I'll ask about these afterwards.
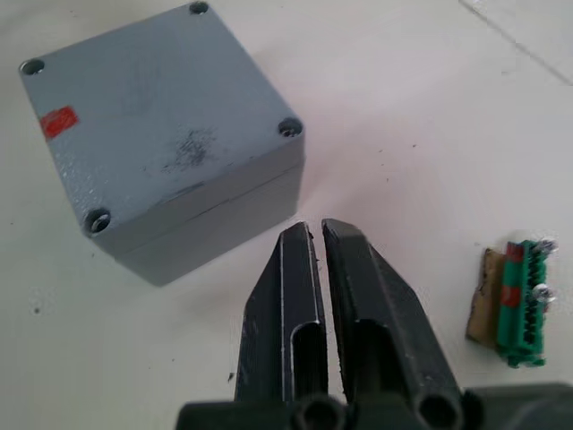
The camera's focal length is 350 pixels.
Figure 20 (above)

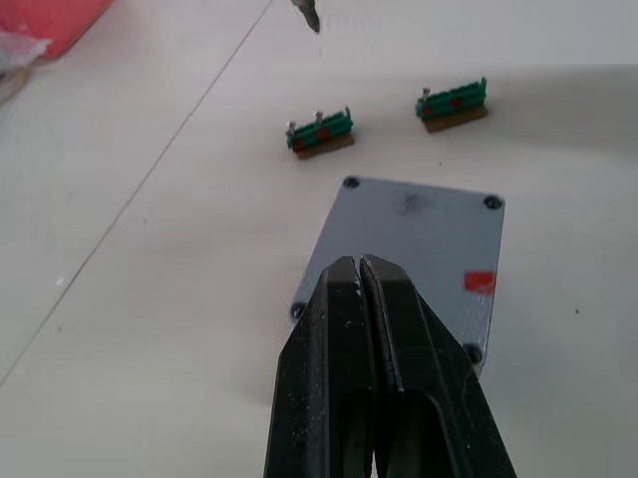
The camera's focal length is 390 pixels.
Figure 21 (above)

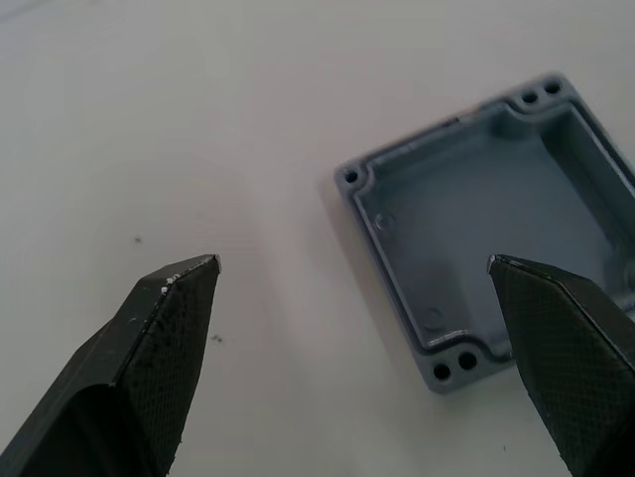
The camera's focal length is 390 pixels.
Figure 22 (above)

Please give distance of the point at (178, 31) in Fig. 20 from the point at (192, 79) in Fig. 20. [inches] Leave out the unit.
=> 0.9
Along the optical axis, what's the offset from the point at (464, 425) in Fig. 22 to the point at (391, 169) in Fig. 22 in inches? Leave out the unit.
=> 0.9
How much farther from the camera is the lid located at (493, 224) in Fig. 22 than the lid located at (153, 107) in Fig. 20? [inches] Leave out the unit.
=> 1.0
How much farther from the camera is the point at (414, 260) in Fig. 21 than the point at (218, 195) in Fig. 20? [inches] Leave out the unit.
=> 1.9
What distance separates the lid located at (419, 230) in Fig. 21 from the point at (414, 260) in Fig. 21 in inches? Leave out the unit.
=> 0.6
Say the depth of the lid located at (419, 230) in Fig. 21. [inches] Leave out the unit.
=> 6.3
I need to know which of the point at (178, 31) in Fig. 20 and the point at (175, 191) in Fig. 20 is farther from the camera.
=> point at (178, 31) in Fig. 20
